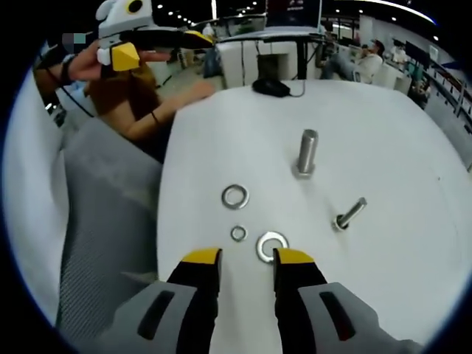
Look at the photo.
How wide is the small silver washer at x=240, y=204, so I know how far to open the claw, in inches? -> about 1.4 inches
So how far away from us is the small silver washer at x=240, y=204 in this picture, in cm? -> about 19.3 centimeters
